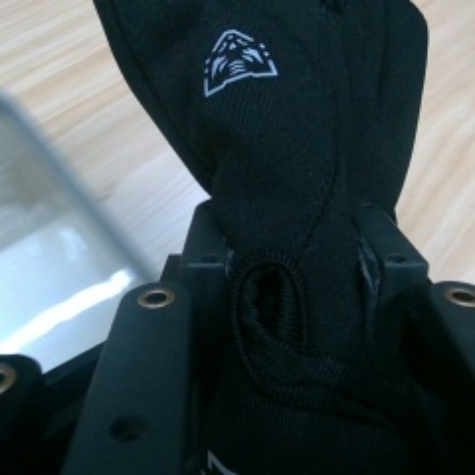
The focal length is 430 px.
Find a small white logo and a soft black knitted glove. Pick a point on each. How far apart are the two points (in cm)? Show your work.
Small white logo: at (240, 60), depth: about 10.2 cm
Soft black knitted glove: at (276, 84), depth: about 10.0 cm
Gap in the image plane: about 1.1 cm
Depth gap = 10.2 - 10.0 = 0.2 cm
Total distance = sqrt(gap in the image plane^2 + depth gap^2) = sqrt(1.1^2 + 0.2^2) = 1.1 cm
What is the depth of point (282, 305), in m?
0.086
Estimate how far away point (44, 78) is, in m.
0.293
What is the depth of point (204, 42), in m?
0.108
